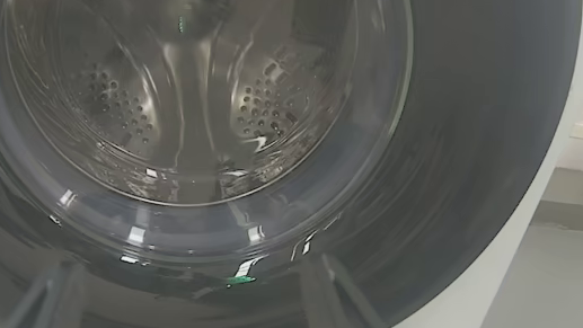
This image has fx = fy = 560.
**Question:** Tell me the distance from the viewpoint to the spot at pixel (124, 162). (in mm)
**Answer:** 419 mm

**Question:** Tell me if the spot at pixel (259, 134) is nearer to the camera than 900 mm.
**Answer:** yes

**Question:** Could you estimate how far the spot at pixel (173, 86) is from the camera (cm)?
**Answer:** 40.2 cm

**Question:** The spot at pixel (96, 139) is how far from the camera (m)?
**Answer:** 0.402 m

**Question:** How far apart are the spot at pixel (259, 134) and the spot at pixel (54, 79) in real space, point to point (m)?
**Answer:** 0.155 m

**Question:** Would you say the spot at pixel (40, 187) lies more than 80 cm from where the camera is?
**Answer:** no

